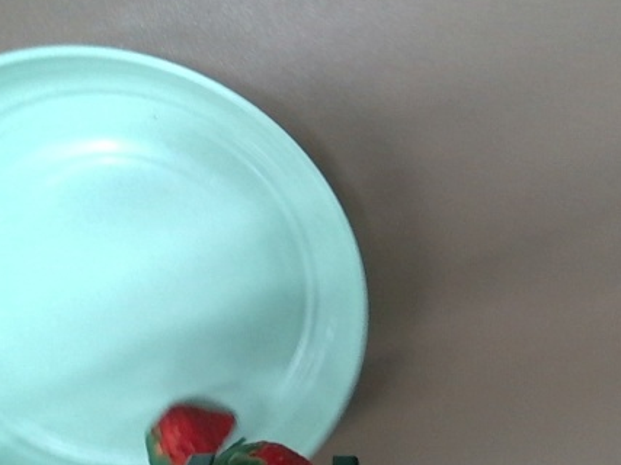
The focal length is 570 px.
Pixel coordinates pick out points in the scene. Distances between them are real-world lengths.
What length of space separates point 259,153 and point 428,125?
0.225 feet

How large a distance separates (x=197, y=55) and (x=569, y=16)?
14.1cm

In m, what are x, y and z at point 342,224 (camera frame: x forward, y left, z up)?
(0.209, -0.012, 0.003)

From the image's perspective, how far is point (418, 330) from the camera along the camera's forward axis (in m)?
0.25

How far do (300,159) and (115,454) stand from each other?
15.6 centimetres

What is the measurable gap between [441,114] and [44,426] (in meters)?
0.21

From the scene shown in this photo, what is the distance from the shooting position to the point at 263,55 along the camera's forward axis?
216 mm

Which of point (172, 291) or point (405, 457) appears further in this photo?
point (405, 457)

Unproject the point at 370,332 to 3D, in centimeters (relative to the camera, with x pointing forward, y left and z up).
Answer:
(24.7, -2.6, -4.4)

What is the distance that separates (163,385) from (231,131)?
4.48 inches

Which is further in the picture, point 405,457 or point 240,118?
point 405,457

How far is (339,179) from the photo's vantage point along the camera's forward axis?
23.0 centimetres

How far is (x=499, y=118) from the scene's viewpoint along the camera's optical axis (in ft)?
0.74

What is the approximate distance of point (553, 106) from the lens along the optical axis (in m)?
0.23

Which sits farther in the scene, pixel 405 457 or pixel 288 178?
pixel 405 457

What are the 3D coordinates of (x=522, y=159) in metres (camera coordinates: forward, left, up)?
(0.232, -0.086, 0.030)

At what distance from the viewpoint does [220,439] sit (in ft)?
0.78

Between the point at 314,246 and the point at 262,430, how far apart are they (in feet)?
0.28

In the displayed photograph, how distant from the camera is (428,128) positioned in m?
0.23

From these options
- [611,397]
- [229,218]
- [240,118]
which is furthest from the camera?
[611,397]

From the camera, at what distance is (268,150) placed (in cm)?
20.7

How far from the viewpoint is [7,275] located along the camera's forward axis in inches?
8.85

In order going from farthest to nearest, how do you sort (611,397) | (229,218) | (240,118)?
(611,397), (229,218), (240,118)
